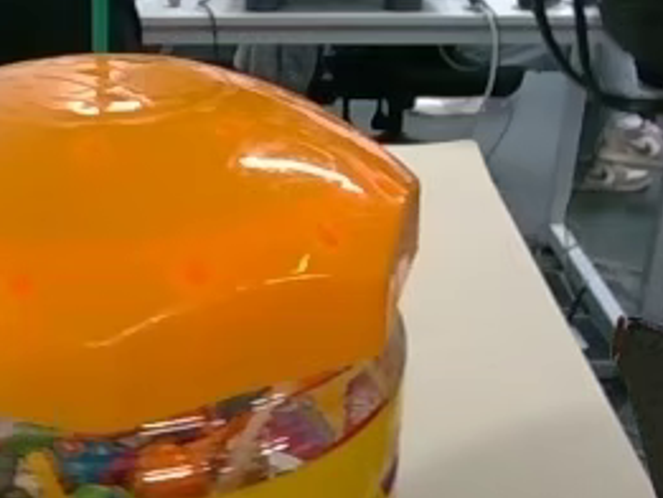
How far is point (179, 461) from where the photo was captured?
0.169 m

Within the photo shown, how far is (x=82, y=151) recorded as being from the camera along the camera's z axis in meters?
0.178

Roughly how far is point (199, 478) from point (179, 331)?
2.9 cm

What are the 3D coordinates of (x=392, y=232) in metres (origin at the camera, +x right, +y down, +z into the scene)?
(0.011, -0.003, 0.196)

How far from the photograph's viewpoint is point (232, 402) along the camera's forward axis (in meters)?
0.169

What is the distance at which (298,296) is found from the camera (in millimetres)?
173

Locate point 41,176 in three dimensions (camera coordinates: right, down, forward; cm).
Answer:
(-5.1, -1.3, 17.1)

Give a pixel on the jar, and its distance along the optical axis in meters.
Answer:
(100, 428), 0.160 meters

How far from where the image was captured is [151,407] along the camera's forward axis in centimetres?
16.1

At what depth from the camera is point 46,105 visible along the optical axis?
19.4 centimetres

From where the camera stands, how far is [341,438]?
0.623 feet

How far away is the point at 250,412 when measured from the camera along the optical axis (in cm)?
17.2
